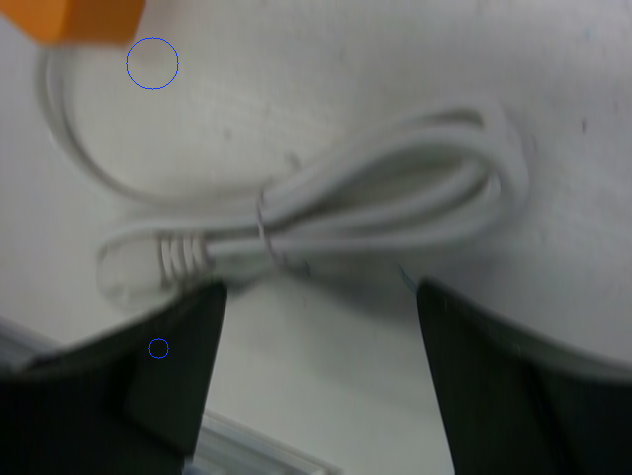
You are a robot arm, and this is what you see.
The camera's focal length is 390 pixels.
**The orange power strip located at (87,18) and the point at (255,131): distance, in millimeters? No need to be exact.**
around 61 millimeters

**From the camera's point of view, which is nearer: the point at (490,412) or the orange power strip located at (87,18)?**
the point at (490,412)

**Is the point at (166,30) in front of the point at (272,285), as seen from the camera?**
yes

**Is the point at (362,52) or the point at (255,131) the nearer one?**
the point at (362,52)

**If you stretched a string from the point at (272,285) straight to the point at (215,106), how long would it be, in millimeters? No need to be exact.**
around 77 millimeters

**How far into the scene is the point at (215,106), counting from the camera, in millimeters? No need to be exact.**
around 142 millimeters

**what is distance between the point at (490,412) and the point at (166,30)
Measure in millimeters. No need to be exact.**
around 153 millimeters

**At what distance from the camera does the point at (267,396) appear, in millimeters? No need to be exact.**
around 208 millimeters

